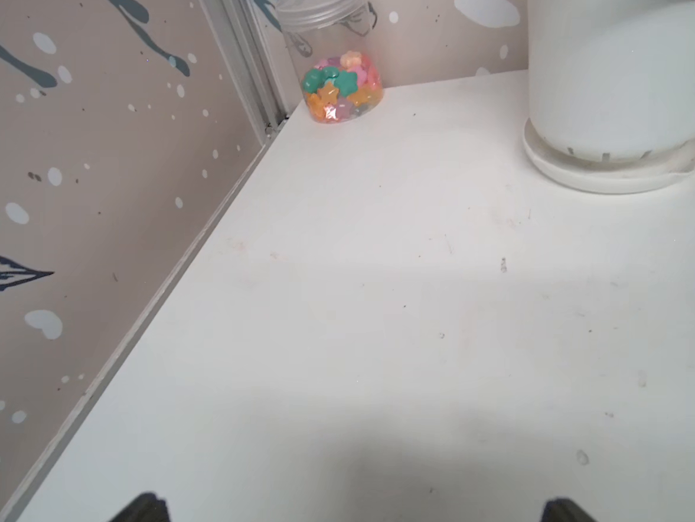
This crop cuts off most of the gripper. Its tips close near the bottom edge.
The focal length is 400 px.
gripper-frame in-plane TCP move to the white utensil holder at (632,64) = right 14.0 cm, up 9.4 cm
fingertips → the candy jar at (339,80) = 40.0 cm
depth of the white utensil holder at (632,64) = 20.5 cm
